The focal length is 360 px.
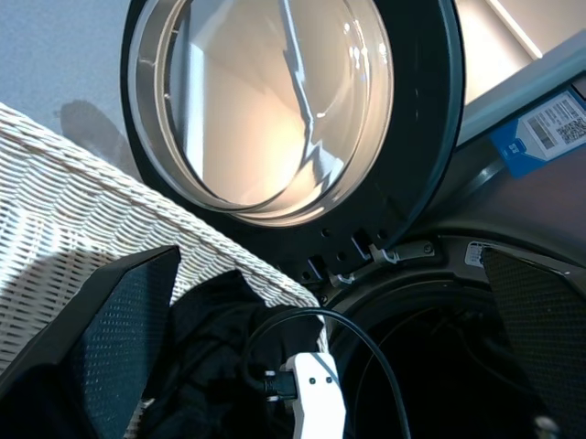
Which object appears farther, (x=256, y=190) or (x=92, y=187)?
(x=256, y=190)

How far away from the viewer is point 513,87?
1.098ft

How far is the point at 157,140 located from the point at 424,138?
10.76 inches

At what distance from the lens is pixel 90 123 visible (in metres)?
0.718

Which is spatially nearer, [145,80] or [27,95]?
[145,80]

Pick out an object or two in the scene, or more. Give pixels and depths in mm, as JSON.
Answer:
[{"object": "blue label", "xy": [541, 133], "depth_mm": 322}]

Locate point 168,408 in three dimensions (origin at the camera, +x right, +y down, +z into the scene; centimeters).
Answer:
(-9.9, 15.1, 28.7)

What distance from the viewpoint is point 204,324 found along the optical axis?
1.049 ft

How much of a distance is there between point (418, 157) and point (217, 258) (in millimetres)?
208

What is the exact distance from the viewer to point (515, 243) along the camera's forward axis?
32.8 centimetres

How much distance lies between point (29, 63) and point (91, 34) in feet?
0.659

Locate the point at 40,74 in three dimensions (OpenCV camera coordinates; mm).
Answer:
(-479, -284, 679)

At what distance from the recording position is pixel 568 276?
0.076 meters

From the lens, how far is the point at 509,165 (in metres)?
0.334

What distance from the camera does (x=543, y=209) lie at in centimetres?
31.5

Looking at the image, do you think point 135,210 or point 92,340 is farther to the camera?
point 135,210

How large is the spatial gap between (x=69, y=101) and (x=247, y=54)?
52.7 cm

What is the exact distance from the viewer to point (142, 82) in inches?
14.81
